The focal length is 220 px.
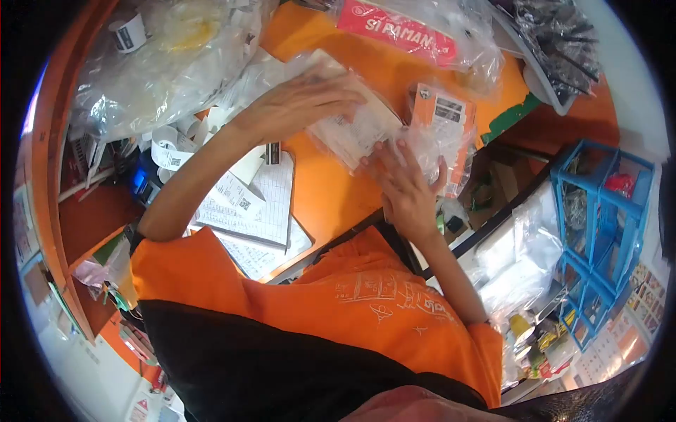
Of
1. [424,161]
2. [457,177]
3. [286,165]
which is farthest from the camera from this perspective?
[286,165]

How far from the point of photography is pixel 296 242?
0.450m

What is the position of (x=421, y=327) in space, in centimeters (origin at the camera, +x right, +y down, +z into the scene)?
(9.1, 14.0, 22.4)

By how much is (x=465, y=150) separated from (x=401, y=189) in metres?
0.136

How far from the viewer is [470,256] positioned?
18.19 inches

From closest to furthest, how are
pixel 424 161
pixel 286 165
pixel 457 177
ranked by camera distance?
pixel 424 161 < pixel 457 177 < pixel 286 165

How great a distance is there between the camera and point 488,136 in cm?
35.4

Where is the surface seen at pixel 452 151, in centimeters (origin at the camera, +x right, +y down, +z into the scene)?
(16.9, -9.5, 30.4)

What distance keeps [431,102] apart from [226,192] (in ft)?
1.375

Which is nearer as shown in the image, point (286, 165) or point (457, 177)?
point (457, 177)

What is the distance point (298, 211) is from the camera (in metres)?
0.435

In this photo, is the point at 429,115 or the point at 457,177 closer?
the point at 429,115

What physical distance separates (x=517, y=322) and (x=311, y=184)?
87.5 cm

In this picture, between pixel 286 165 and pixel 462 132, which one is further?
pixel 286 165

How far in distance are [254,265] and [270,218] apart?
14.1 cm

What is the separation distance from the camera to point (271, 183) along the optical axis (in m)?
0.405

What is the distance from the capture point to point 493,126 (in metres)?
0.347

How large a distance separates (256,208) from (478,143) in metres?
0.474

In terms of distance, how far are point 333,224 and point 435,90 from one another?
1.015 feet

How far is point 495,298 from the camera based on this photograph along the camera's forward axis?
0.484 meters

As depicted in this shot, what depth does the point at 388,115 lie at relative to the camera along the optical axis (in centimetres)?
29.7

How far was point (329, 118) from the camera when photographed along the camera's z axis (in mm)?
304

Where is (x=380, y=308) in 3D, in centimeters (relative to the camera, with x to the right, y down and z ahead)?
(3.9, 10.8, 22.3)
